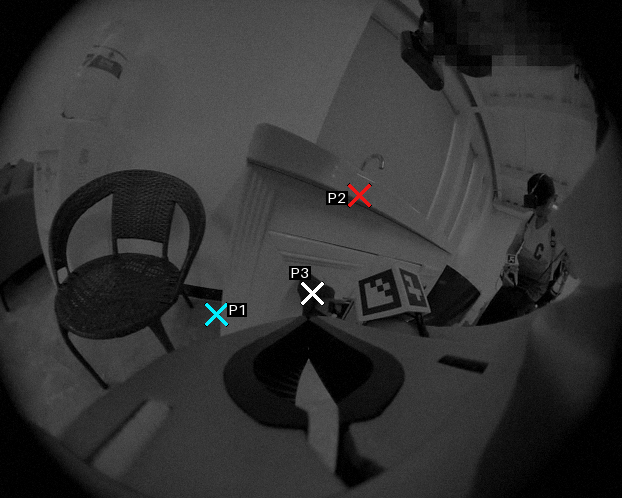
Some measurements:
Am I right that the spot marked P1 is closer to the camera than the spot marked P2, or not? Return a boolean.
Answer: false
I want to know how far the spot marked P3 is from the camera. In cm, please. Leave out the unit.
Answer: 29.6
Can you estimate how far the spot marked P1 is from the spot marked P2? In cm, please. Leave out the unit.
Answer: 91.8
